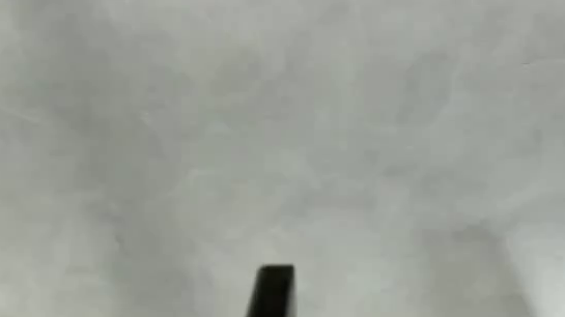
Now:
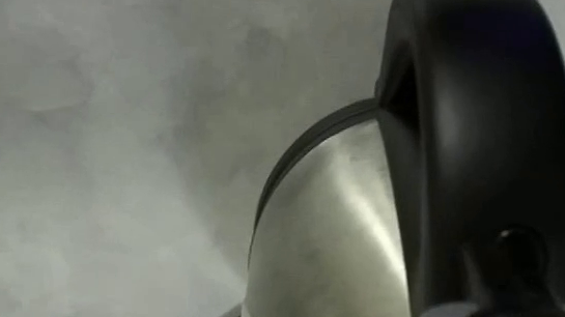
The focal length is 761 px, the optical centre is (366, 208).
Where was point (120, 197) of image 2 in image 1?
out of view
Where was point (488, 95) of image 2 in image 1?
out of view
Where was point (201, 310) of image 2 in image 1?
out of view
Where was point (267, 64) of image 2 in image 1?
out of view
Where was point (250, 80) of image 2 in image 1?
out of view
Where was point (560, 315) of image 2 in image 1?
on the gripper
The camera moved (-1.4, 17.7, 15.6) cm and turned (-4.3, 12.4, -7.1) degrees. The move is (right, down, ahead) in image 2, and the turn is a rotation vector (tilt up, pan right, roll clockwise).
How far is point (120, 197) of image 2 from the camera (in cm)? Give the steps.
Same point in image 1: out of view, so can't triangulate
Estimated depth ≈ 39.6 cm
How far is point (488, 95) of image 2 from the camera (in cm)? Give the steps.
Same point in image 1: out of view, so can't triangulate
Estimated depth ≈ 18.0 cm
